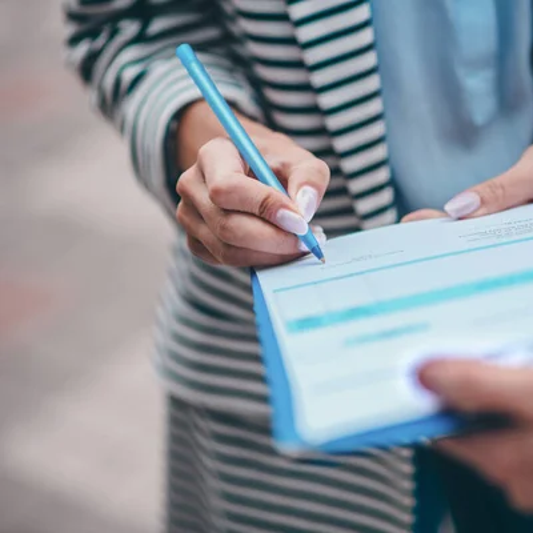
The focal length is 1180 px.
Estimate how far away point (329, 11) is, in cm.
66.1
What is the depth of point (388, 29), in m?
0.690
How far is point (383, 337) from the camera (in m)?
0.530
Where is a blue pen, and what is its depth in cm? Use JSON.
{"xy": [237, 132], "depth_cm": 61.9}
